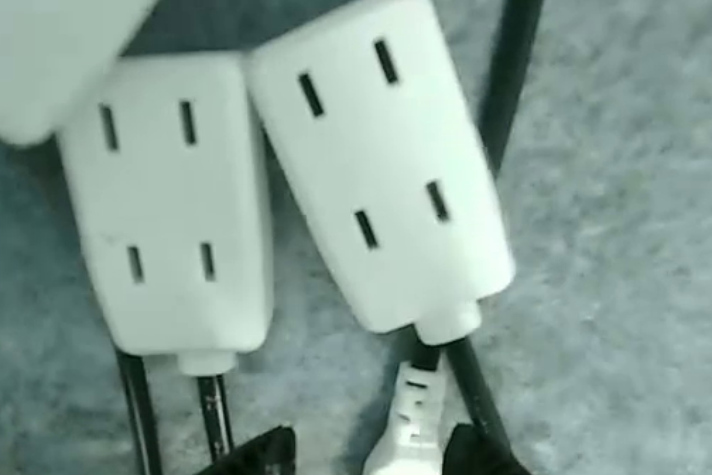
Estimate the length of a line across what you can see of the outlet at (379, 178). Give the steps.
Physical size ≈ 3.0 cm
Edge pixels: (299, 207), (483, 141)
Apparent size = √((483 − 299)² + (207 − 141)²) = 195 px
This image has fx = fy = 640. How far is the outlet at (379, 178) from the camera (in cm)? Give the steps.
Distance from the camera = focal length × physical size ÷ apparent size = 640 × 3.0 ÷ 195 = 9.8 cm
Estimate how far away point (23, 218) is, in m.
0.120
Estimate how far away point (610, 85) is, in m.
0.111
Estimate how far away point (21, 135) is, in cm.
9.2
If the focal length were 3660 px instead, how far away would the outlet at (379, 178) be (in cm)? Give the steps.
Distance from the camera = focal length × physical size ÷ apparent size = 3660 × 3.0 ÷ 195 = 56.3 cm
